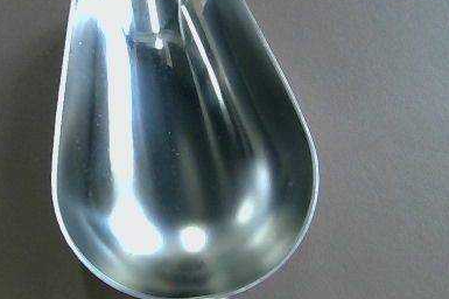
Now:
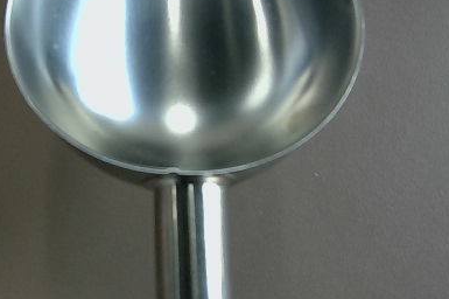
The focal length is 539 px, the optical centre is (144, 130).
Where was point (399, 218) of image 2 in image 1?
[339, 298]
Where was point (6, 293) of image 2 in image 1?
out of view
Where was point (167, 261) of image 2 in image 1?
on the gripper
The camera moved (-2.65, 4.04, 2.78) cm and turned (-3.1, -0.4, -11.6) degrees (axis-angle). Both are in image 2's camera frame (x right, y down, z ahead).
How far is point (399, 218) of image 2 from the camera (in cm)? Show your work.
In image 1: (339, 298)
Lens distortion: small
Without the rotation = (339, 298) rotated by (3.1, 0.4, 11.6) degrees = (306, 302)
Parallax in x = 306 - 399 = -93 px
Pixels from centre = 306 - 144 = 162 px
Depth = (focal length · move right - pixels from centre · move ahead) / parallax = (539 · (-2.65) - 162 · 2.78) / (-93) = (-1428.35 - 450.36) / (-93) = -1878.71 / (-93) = 20.2 cm
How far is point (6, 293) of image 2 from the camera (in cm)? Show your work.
In image 1: out of view, so can't triangulate
Depth by eye ≈ 20.4 cm
